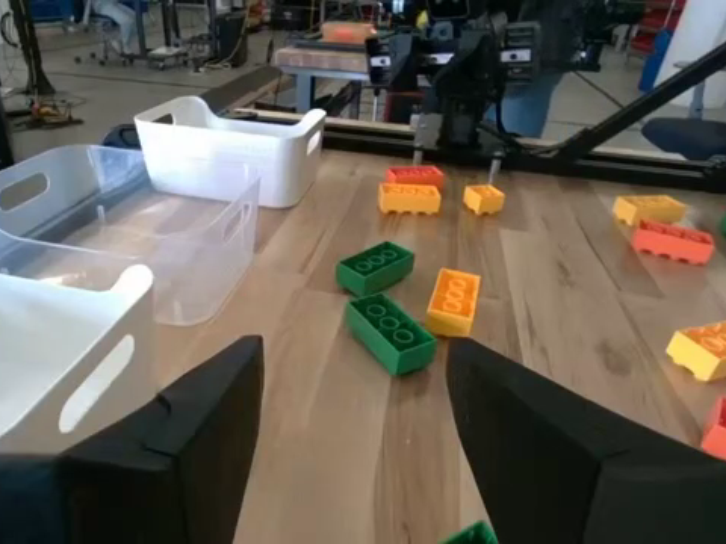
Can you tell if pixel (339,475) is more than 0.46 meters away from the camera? No
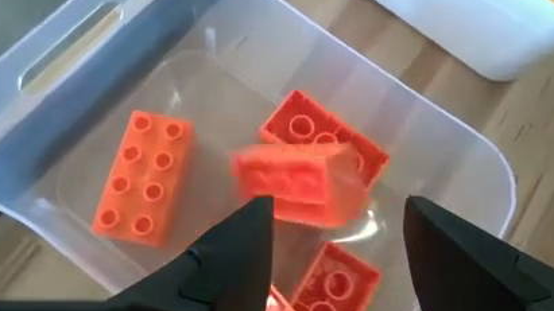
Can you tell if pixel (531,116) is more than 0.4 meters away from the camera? No
